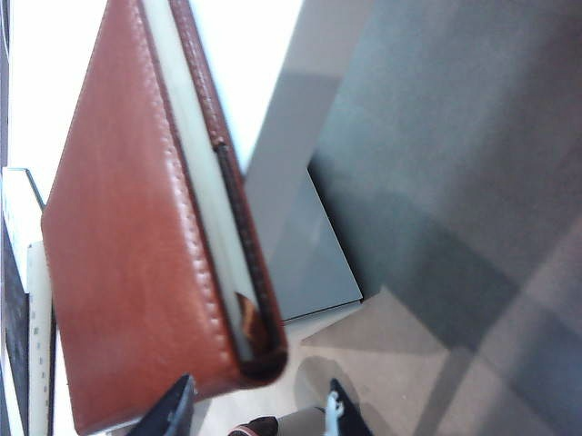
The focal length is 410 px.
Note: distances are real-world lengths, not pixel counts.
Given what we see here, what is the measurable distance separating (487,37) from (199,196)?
857 millimetres

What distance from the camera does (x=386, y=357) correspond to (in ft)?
3.435

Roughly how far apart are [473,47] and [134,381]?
87.6 centimetres

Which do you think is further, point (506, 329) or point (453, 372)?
point (453, 372)

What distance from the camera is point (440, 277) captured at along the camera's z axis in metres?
0.910

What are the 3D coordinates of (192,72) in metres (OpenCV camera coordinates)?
(-0.034, -0.048, 0.136)

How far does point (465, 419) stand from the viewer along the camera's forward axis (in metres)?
0.885

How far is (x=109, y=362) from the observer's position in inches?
6.94

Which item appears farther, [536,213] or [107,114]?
[536,213]

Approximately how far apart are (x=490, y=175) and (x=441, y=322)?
1.100 ft

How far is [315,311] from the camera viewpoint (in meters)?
0.978

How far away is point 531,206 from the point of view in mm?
758

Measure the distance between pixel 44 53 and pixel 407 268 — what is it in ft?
2.696

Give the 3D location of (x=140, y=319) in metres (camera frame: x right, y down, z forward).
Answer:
(-0.054, 0.035, 0.143)

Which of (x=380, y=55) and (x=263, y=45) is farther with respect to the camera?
(x=380, y=55)

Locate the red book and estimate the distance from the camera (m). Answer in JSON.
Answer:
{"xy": [137, 236], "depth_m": 0.140}

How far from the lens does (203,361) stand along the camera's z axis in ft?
0.357

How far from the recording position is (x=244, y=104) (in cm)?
12.9
